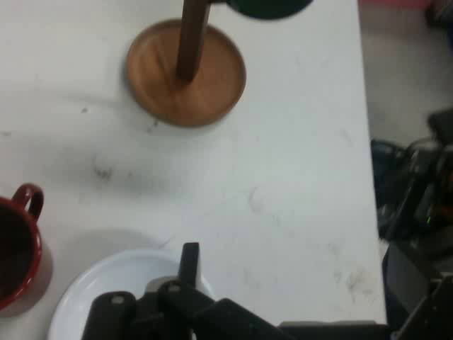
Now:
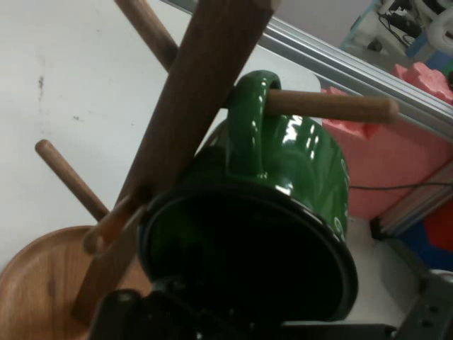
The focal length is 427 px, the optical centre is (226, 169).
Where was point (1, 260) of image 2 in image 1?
[123, 51]
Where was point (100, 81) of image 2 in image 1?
out of view
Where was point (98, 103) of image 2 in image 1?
out of view
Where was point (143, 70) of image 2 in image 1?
out of view
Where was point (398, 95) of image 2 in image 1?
out of view
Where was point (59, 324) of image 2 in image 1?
[171, 81]
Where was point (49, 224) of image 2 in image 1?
[144, 24]
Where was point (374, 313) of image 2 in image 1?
[429, 93]
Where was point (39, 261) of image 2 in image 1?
[147, 46]
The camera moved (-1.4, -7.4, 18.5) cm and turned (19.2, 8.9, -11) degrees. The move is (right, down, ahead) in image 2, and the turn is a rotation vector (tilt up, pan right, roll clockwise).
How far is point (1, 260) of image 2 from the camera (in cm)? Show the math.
Same point in image 1: (123, 51)
Lens distortion: small
Corrected for the turn = (123, 51) rotated by (-19.2, -8.9, 11) degrees = (67, 171)
Parallax in y = 171 - 260 = -89 px
Pixels from centre = 171 - 169 = 2 px
Depth = (focal length × move down - pixels from centre × move ahead) / parallax = (427 × (-7.4) - 2 × 18.5) / (-89) = (-3159.8 - 37) / (-89) = -3196.8 / (-89) = 35.9 cm
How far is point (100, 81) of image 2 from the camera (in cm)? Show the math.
Same point in image 1: out of view, so can't triangulate
Estimated depth ≈ 53.6 cm
